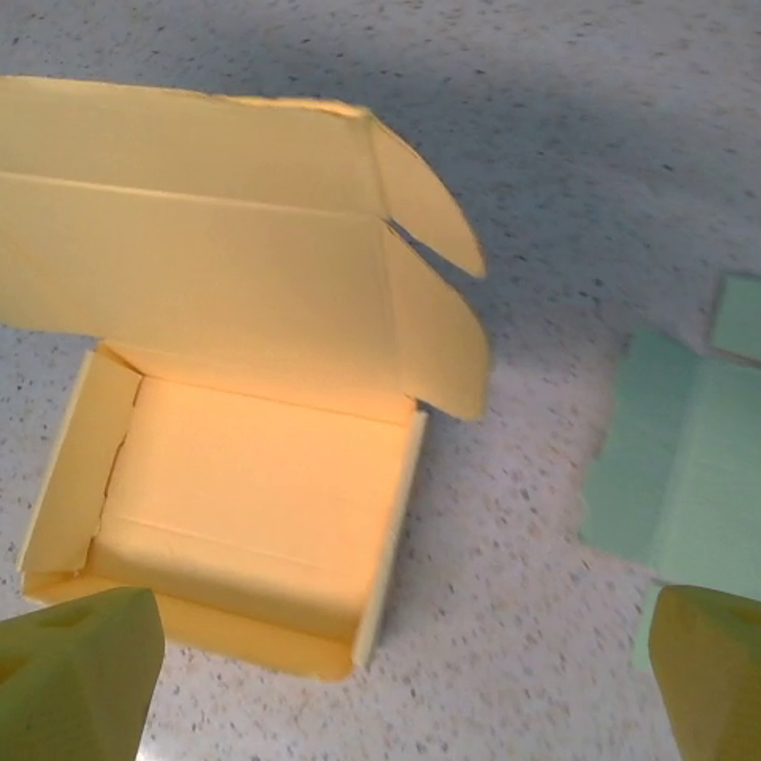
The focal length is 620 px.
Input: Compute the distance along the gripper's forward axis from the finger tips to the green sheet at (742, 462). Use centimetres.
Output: 15.4 cm.
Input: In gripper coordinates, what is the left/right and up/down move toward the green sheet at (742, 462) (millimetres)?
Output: Right 146 mm / down 73 mm.
